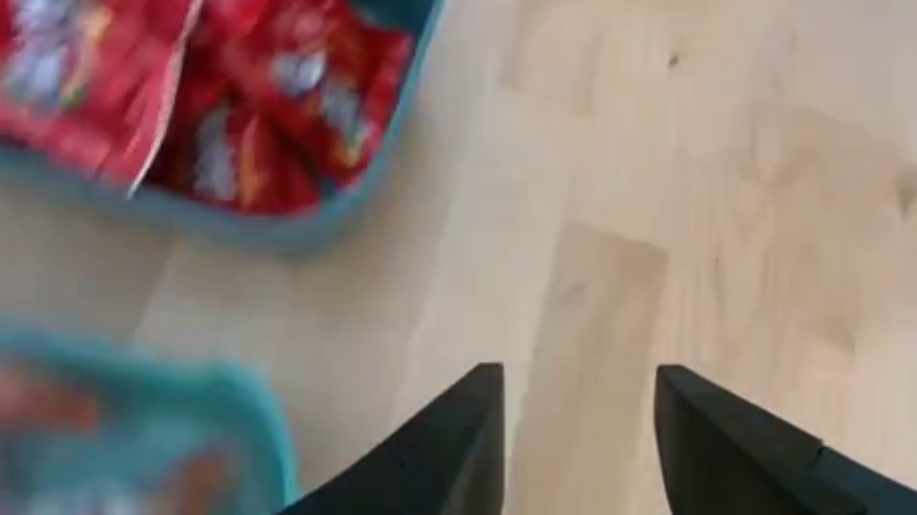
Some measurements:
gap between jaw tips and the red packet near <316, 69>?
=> 170 millimetres
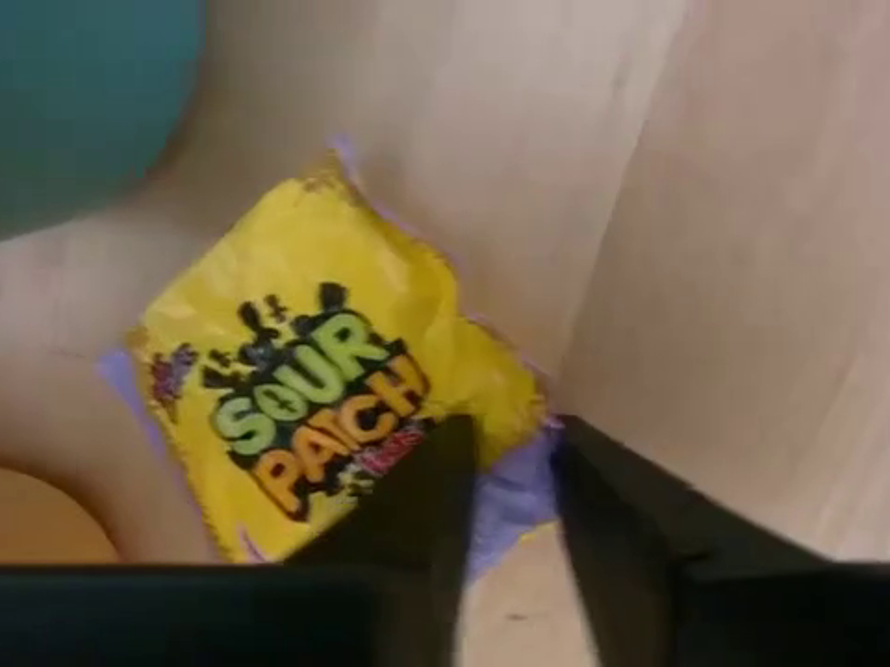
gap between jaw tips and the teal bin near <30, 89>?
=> 87 millimetres
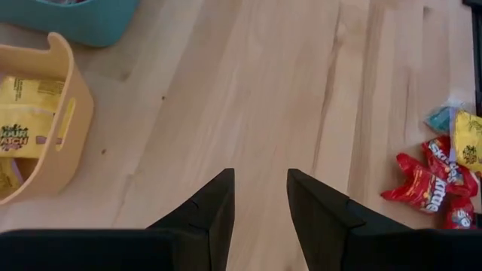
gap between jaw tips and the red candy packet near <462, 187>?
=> 331 millimetres
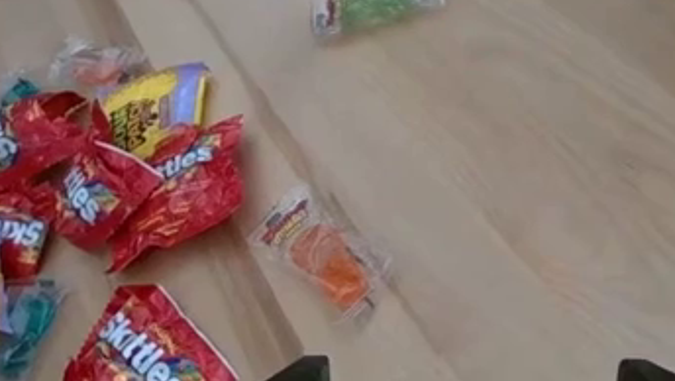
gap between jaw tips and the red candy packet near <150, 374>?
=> 208 millimetres
